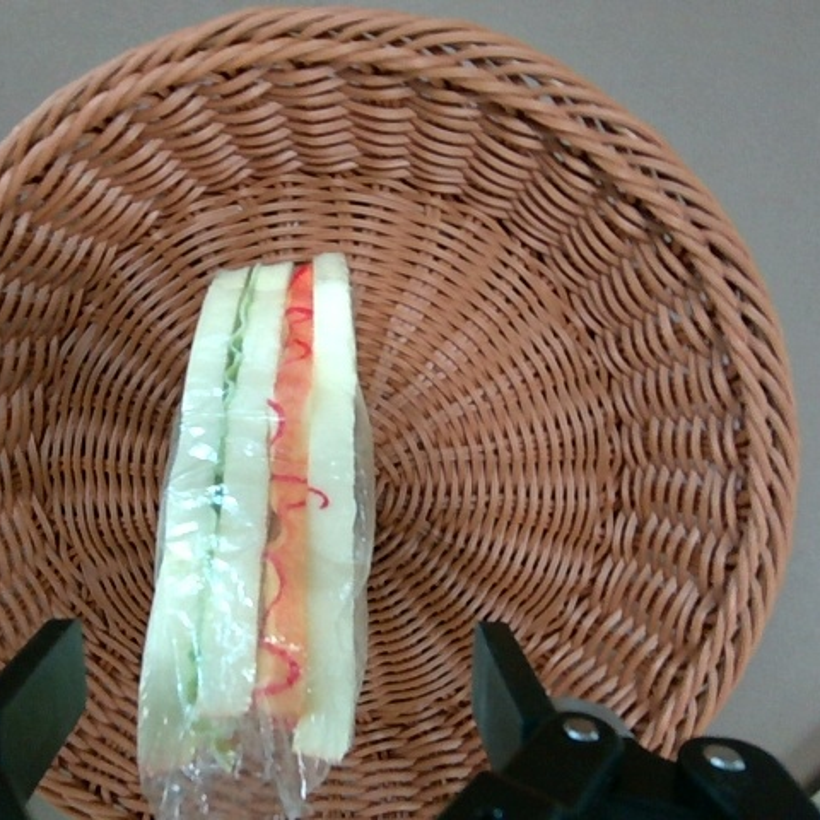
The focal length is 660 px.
Operator: distance left right from fingers to the reddish-brown wicker basket at pixel (576, 383), in centimeters?
Robot: Right by 10.3 cm.
Operator: How much up or down, in tool terms, separates the jaws' aim from the reddish-brown wicker basket at pixel (576, 383), in centimeters?
Robot: Up by 5.1 cm.
Operator: Looking at this photo, what's the depth of the reddish-brown wicker basket at pixel (576, 383), in centimeters?
Robot: Approx. 24.4 cm.
